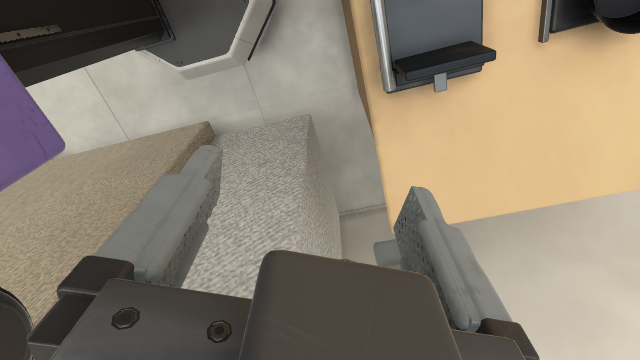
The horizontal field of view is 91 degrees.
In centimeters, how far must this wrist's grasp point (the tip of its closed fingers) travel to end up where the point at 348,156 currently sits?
126.2

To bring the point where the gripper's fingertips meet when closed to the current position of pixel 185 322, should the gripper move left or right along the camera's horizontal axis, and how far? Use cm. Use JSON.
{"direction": "left", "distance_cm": 2.4}

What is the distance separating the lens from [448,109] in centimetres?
46.9

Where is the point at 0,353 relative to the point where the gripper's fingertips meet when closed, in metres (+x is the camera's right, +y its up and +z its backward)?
(-0.224, -0.118, -0.067)

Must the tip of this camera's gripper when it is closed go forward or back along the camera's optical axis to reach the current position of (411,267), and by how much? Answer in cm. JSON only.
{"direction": "back", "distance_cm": 2.0}

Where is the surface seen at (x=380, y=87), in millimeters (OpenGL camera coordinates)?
(86, 132, -453)

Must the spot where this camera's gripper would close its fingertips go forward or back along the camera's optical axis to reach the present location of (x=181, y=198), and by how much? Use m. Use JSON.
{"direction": "back", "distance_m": 0.048}

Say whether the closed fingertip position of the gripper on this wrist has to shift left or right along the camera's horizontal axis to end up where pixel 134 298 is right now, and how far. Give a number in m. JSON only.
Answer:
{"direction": "left", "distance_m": 0.035}

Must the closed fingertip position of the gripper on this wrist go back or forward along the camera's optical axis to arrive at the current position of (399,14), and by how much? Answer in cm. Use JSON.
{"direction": "forward", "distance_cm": 23.4}

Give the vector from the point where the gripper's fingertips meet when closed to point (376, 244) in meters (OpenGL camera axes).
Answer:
(0.048, -0.046, -0.094)

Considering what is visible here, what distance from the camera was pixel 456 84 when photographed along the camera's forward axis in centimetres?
45.0

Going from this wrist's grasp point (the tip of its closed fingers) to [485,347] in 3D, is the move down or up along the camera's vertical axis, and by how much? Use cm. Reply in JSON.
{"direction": "down", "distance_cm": 3.3}

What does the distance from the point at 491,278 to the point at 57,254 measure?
123.0cm

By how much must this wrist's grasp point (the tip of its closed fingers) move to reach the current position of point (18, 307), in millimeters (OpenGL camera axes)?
(-238, -97, -96)

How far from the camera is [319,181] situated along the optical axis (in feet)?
3.589

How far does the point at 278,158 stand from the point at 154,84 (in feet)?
2.197

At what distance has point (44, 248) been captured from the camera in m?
0.711

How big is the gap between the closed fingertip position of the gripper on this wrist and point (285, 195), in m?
0.627

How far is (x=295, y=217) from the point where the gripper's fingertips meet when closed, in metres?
0.543

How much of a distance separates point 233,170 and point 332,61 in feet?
1.860
